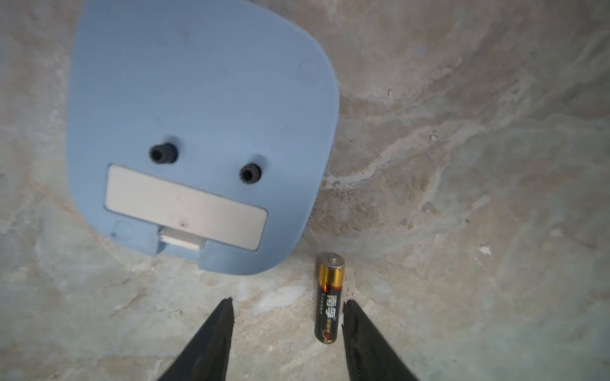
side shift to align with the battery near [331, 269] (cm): 2 to the right
